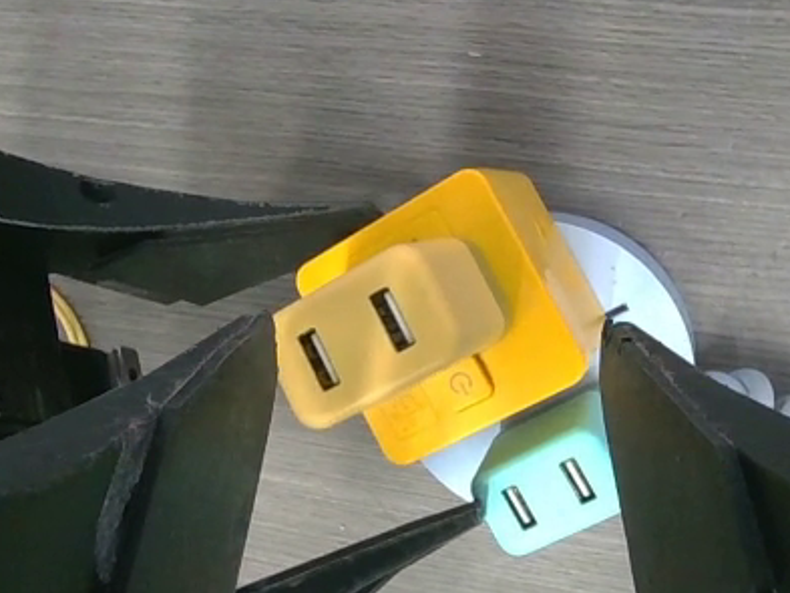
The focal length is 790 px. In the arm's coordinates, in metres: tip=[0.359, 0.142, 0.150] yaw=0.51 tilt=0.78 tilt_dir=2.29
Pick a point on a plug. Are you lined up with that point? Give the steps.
Plug: at (415, 308)
Spot straight below the gripper: (445, 323)
Offset right in the picture ≈ -0.007 m
Offset up in the picture ≈ 0.003 m
Picture right, in the arm's axes = (cos(yaw), sin(yaw)) = (cos(0.51), sin(0.51)) = (0.873, 0.488)
Picture up, in the arm's axes = (-sin(yaw), cos(yaw)) = (-0.488, 0.873)
Move = offset right * picture right + offset up * picture up = -0.007 * (0.873, 0.488) + 0.003 * (-0.488, 0.873) = (-0.008, -0.001) m
Target = tip + move = (0.359, 0.142) + (-0.008, -0.001) = (0.351, 0.141) m
Length of the move = sqrt((-0.008)^2 + (-0.001)^2) = 0.008 m
Lined up (within 0.02 m)? 0.008 < 0.02, so yes
